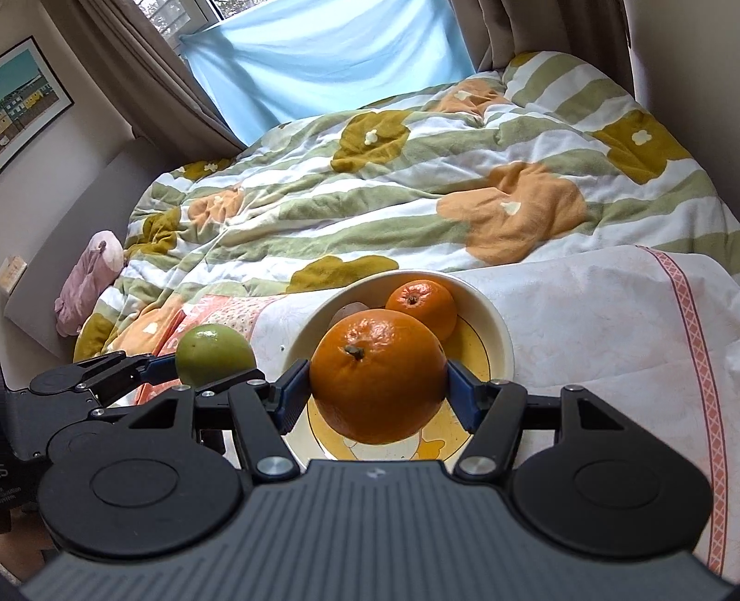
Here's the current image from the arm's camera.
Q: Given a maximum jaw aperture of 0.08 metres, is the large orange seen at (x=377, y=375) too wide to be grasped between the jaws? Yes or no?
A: No
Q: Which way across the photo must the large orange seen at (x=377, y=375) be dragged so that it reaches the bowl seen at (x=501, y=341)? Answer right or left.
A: right
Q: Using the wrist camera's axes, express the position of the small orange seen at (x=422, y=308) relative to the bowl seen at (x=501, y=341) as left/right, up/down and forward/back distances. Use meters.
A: 0.055 left, then 0.024 up, then 0.027 forward
